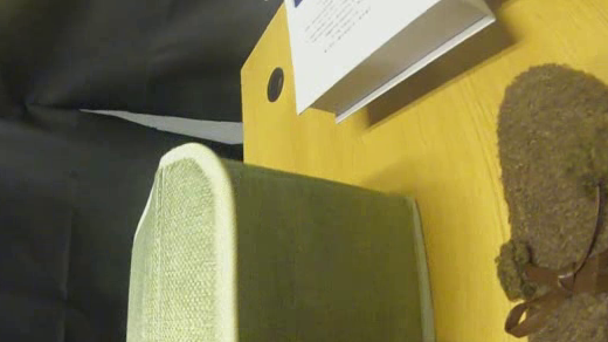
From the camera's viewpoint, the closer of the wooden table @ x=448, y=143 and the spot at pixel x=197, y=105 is the wooden table @ x=448, y=143.
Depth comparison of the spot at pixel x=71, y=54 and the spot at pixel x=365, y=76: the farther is the spot at pixel x=71, y=54.
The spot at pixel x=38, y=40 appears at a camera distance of 63.4 centimeters.
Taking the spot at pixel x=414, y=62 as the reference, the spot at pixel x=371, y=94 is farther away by 4.3 centimeters.
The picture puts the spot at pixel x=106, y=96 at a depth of 87.7 centimeters.
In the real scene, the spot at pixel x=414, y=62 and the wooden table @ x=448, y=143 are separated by 7.0 centimeters, point to point.
